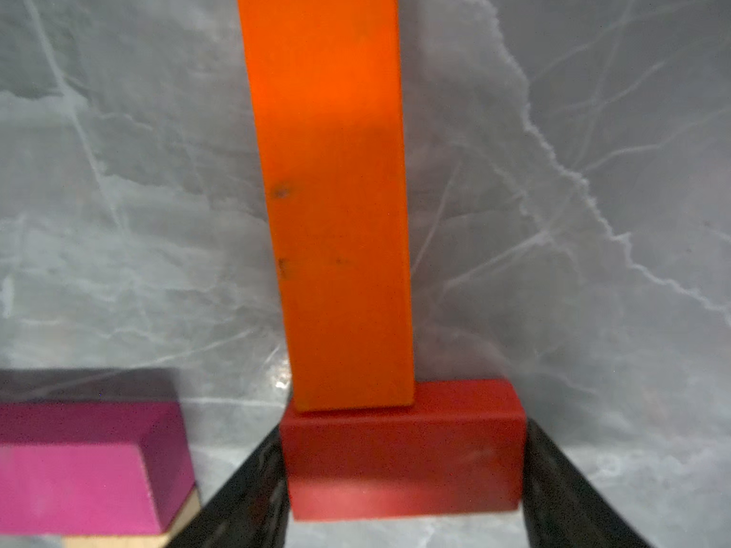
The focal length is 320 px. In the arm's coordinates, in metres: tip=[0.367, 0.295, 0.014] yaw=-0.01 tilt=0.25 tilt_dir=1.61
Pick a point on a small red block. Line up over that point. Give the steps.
Small red block: pixel (402, 451)
Where the gripper would land: (393, 439)
Offset right in the picture ≈ 0.003 m
Offset up in the picture ≈ 0.008 m (measured in the arm's xy plane; from this camera angle, the point appears below the landing spot)
Picture right, in the arm's axes = (cos(yaw), sin(yaw)) = (cos(-0.01), sin(-0.01)) = (1.000, -0.010)
Picture up, in the arm's axes = (-sin(yaw), cos(yaw)) = (0.010, 1.000)
Move = offset right · picture right + offset up · picture up = 0.003 · (1.000, -0.010) + 0.008 · (0.010, 1.000) = (0.003, 0.008) m
New position = tip + move = (0.367, 0.295) + (0.003, 0.008) = (0.370, 0.303) m
Length of the move = √(0.003² + 0.008²) = 0.009 m
Lined up already (within 0.02 m)? 0.009 < 0.02, so yes
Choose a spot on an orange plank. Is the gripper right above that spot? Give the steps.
Orange plank: pixel (335, 198)
Where the gripper would land: (393, 439)
Offset right in the picture ≈ -0.013 m
Offset up in the picture ≈ 0.066 m
Picture right, in the arm's axes = (cos(yaw), sin(yaw)) = (cos(-0.01), sin(-0.01)) = (1.000, -0.010)
Picture up, in the arm's axes = (-sin(yaw), cos(yaw)) = (0.010, 1.000)
Move = offset right · picture right + offset up · picture up = -0.013 · (1.000, -0.010) + 0.066 · (0.010, 1.000) = (-0.012, 0.066) m
New position = tip + move = (0.367, 0.295) + (-0.012, 0.066) = (0.355, 0.361) m
Length of the move = √((-0.012)² + 0.066²) = 0.067 m
Lined up (within 0.02 m)? 0.067 ≥ 0.02, so no
